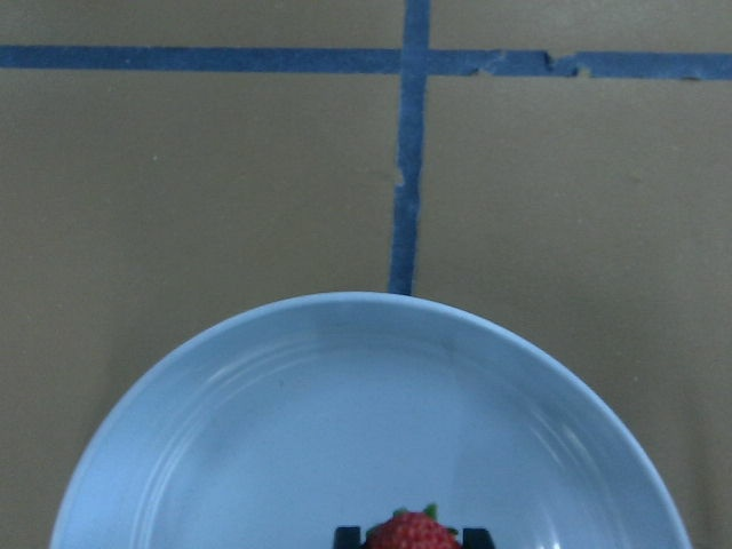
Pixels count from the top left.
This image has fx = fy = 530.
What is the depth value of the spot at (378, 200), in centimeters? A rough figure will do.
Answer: 19 cm.
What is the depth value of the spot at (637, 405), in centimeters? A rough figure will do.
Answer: 18 cm.
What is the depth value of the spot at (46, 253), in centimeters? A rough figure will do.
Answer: 21 cm.
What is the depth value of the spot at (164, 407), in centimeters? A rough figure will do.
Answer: 18 cm.
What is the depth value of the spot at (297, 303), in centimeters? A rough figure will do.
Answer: 17 cm.
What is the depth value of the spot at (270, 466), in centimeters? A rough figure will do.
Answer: 19 cm.
